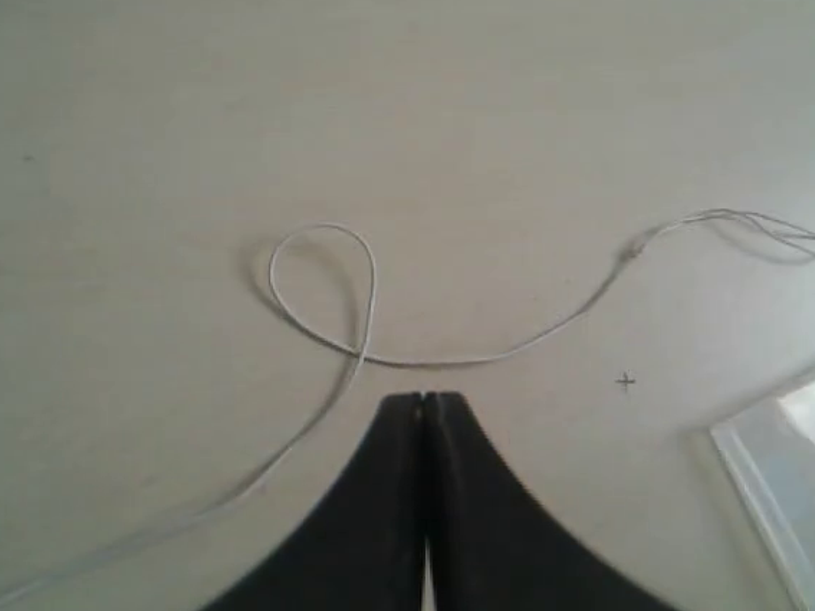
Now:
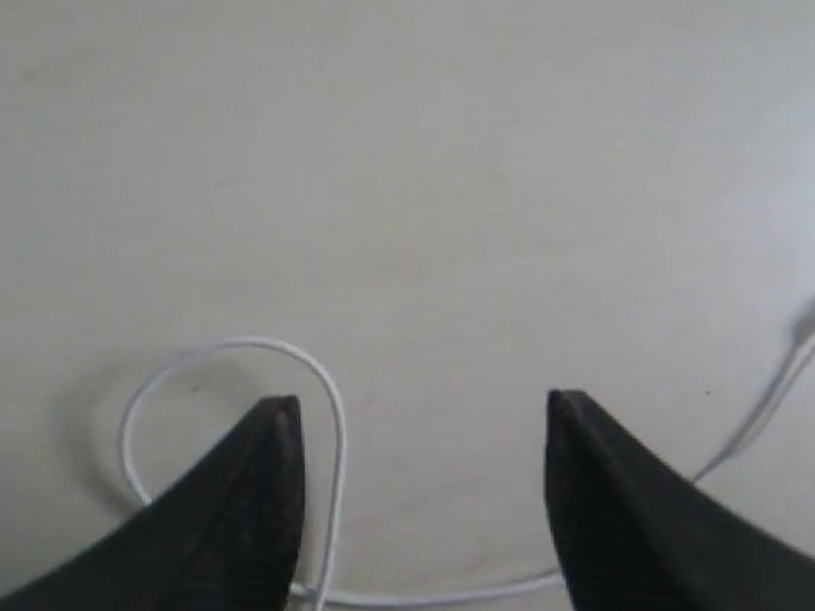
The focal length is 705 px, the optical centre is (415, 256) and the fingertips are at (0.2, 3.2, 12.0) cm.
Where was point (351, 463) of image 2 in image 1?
[379, 290]
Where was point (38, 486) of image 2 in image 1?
[230, 290]
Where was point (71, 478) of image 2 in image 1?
[244, 288]
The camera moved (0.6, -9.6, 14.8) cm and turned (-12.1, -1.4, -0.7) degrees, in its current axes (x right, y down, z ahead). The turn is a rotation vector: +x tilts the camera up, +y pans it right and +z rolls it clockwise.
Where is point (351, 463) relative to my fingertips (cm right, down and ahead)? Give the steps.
Same point in image 1: (379, 290)
Lens distortion: small
Without the rotation = (379, 290) rotated by (12.1, 1.4, 0.7) degrees = (396, 140)
Shift in y = 140 - 463 = -323 px
Pixels from centre = 140 - 256 = -116 px
Depth = (focal length * move down - pixels from centre * move ahead) / shift = (705 * (-9.6) - (-116) * 14.8) / (-323) = (-6768 - (-1716.8)) / (-323) = -5051.2 / (-323) = 15.6 cm
Right of the camera = (x - centre x) * depth / focal length = (351 - 415) * 15.6 / 705 = -1.4 cm
Down from the camera = (y - centre y) * depth / focal length = (463 - 256) * 15.6 / 705 = 4.6 cm
Offset = (right, down, depth) - fingertips = (-1.4, 4.6, 15.6) - (0.2, 3.2, 12.0) = (-1.6, 1.4, 3.6) cm
If I closed now, would that point be between the fingertips? no
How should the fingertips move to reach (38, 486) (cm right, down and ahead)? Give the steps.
Same point in image 1: (230, 290)
Lens distortion: small
Without the rotation = (230, 290) rotated by (12.1, 1.4, 0.7) degrees = (247, 138)
Shift in y = 138 - 486 = -348 px
Pixels from centre = 138 - 256 = -118 px
Depth = (focal length * move down - pixels from centre * move ahead) / shift = (705 * (-9.6) - (-118) * 14.8) / (-348) = (-6768 - (-1746.4)) / (-348) = -5021.6 / (-348) = 14.4 cm
Right of the camera = (x - centre x) * depth / focal length = (38 - 415) * 14.4 / 705 = -7.7 cm
Down from the camera = (y - centre y) * depth / focal length = (486 - 256) * 14.4 / 705 = 4.7 cm
Offset = (right, down, depth) - fingertips = (-7.7, 4.7, 14.4) - (0.2, 3.2, 12.0) = (-7.9, 1.5, 2.4) cm
If I closed now, would that point be between the fingertips? no
